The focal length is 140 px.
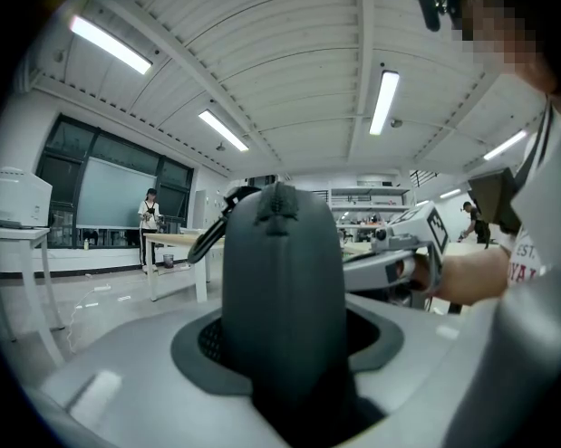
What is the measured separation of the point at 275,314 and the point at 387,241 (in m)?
0.161

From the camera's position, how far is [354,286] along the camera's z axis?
0.116m

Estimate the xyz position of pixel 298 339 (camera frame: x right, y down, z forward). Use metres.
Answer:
(0.007, 0.050, 0.048)

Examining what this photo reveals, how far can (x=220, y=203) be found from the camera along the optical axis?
3884 mm

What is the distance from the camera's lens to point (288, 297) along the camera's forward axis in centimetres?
5.2

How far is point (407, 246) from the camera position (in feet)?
0.379

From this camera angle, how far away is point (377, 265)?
0.112 m

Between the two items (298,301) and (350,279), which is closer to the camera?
(298,301)

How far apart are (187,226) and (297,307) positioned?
4.240 metres

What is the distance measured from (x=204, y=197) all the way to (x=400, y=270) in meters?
3.819

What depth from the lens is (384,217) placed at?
2.986 m

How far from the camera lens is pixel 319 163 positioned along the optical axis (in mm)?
3588

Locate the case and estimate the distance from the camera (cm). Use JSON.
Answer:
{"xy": [284, 293], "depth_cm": 5.3}

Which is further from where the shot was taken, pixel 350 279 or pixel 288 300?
pixel 350 279

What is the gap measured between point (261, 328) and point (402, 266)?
141 millimetres

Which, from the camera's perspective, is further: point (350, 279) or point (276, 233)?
point (350, 279)

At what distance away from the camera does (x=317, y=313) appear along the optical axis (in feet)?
0.171

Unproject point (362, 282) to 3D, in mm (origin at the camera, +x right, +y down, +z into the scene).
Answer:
(80, 58, 115)
